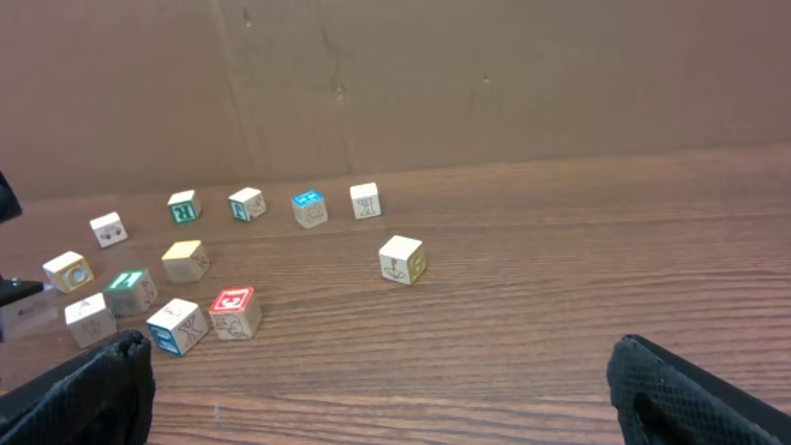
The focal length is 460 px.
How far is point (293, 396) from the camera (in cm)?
31.5
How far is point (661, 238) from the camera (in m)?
0.416
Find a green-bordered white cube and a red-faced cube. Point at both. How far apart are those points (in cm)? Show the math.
Green-bordered white cube: pixel (130, 294), depth ≈ 41.8 cm
Red-faced cube: pixel (236, 308), depth ≈ 36.6 cm
Gap in the image plane ≈ 11.6 cm
Depth gap = 41.8 - 36.6 = 5.2 cm
Straight-line distance = √(gap in the image plane² + depth gap²) = √(11.6² + 5.2²) = 12.7 cm
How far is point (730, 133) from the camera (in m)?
0.565
